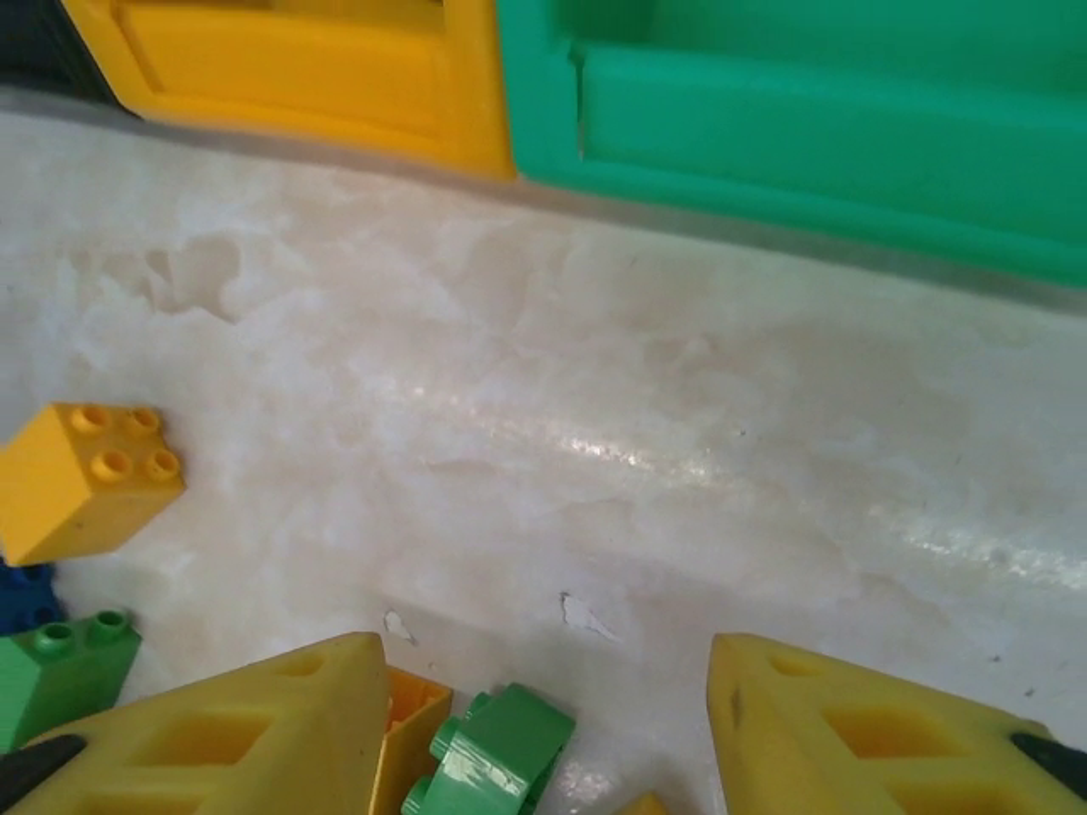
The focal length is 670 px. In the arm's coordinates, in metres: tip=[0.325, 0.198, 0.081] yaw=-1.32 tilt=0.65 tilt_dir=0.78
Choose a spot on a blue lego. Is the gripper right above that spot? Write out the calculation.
Blue lego: at (28, 601)
Spot straight below the gripper: (651, 588)
Gap right in the image ≈ -0.203 m
Gap up in the image ≈ -0.013 m
Image right, in the arm's axes = (cos(yaw), sin(yaw)) = (cos(-1.32), sin(-1.32)) = (0.248, -0.969)
Image up, in the arm's axes = (-sin(yaw), cos(yaw)) = (0.969, 0.248)
Move = gap right · image right + gap up · image up = -0.203 · (0.248, -0.969) + (-0.013) · (0.969, 0.248) = (-0.063, 0.193) m
Goal = tip + move = (0.325, 0.198) + (-0.063, 0.193) = (0.262, 0.391) m
Length of the move = √((-0.063)² + 0.193²) = 0.203 m
Lined up (within 0.02 m)? 0.203 ≥ 0.02, so no
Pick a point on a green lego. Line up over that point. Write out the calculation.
Green lego: at (61, 669)
Spot straight below the gripper: (651, 588)
Gap right in the image ≈ -0.165 m
Gap up in the image ≈ -0.027 m
Image right, in the arm's axes = (cos(yaw), sin(yaw)) = (cos(-1.32), sin(-1.32)) = (0.248, -0.969)
Image up, in the arm's axes = (-sin(yaw), cos(yaw)) = (0.969, 0.248)
Move = gap right · image right + gap up · image up = -0.165 · (0.248, -0.969) + (-0.027) · (0.969, 0.248) = (-0.067, 0.153) m
Goal = tip + move = (0.325, 0.198) + (-0.067, 0.153) = (0.258, 0.351) m
Length of the move = √((-0.067)² + 0.153²) = 0.167 m
Lined up before the move (within 0.02 m)? 0.167 ≥ 0.02, so no
